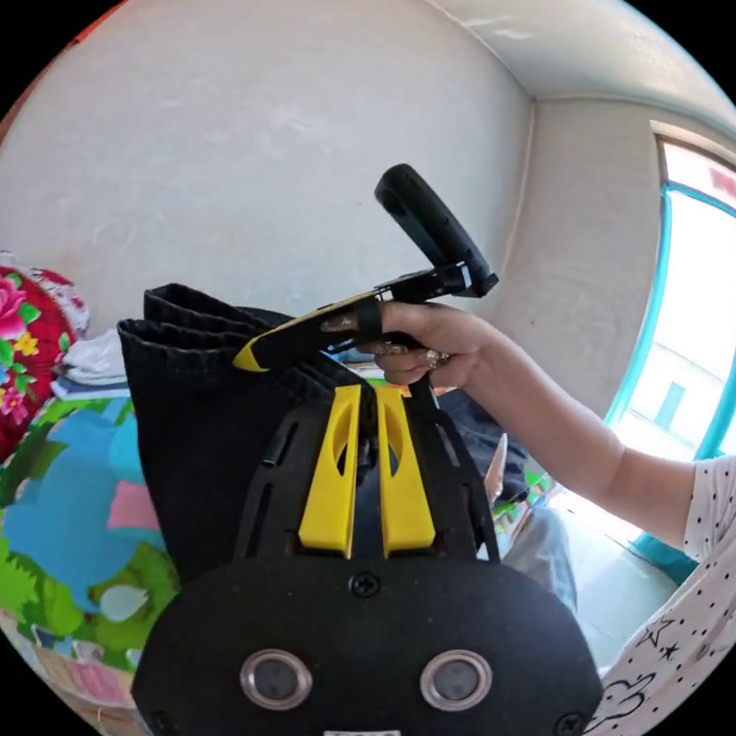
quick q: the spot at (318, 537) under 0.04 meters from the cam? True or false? False.
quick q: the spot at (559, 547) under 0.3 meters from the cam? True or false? False.
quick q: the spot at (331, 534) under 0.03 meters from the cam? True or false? False.
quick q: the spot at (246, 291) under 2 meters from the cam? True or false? True.
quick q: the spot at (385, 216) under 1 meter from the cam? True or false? False.
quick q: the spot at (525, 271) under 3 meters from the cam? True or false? True.
